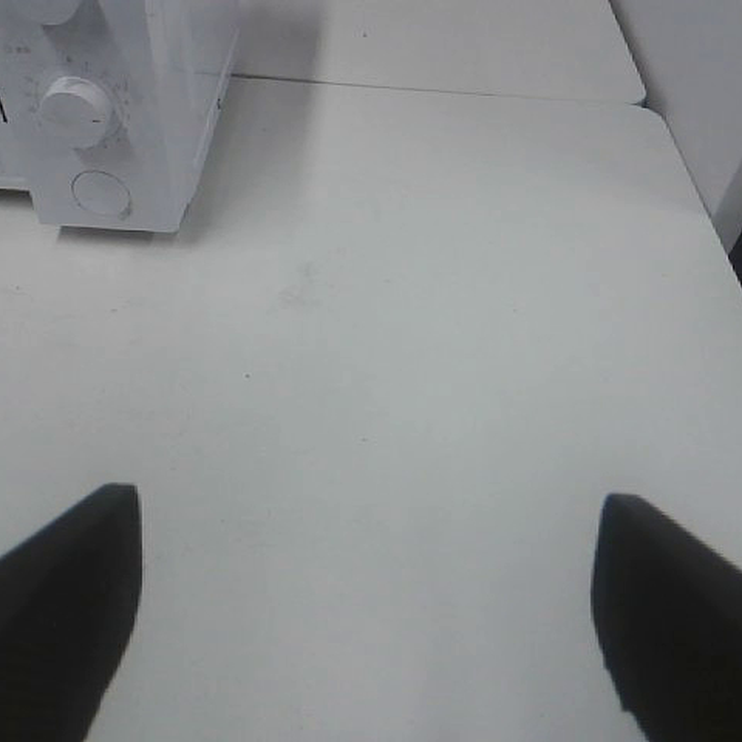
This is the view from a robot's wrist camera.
<question>Suppose the arm on whichever side of the frame is closer handles the button at (101, 192). Is that the left-side arm?
A. no B. yes</question>
<answer>B.</answer>
<question>After the wrist spins the camera 180 degrees about its viewing axis, where does the knob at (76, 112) appear, right or left?
A. right B. left</question>
<answer>A.</answer>
